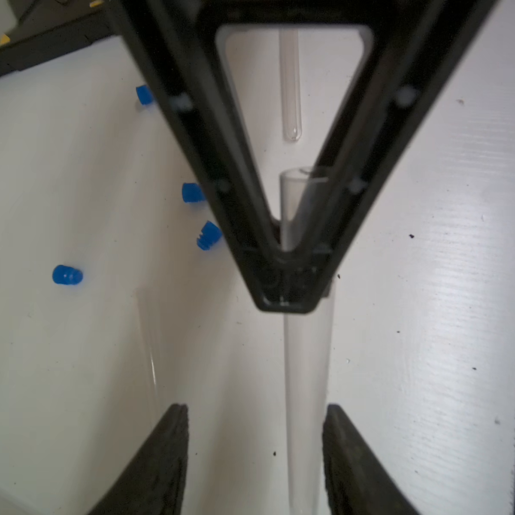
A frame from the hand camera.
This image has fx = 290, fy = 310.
Measured left/right from the fingertips, the blue stopper at [65, 274] sits 169 mm left.
Measured left/right from the fingertips, the test tube at [286, 77] sits 28 mm right.
The along-axis distance from the fingertips to the test tube at [286, 77] works out to 240 mm.
The estimated depth of the blue stopper at [65, 274] from the camera is 256 mm.
The TCP, moving up or down in the tool frame to center on the test tube at [286, 77], needs to go 106 mm up.
